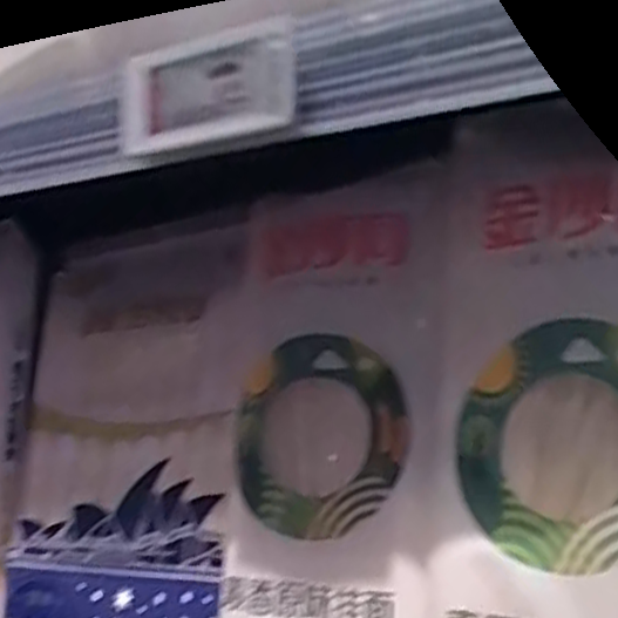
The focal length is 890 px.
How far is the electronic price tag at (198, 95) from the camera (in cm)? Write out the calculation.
Endpoints: (121, 106), (295, 70)
Physical size ~ 6.0 cm
Size in pixels = sqrt((295 - 121)**2 + (106 - 70)**2) = 178 px
Depth = focal length * physical size / size in pixels = 890 * 6.0 / 178 = 30.0 cm
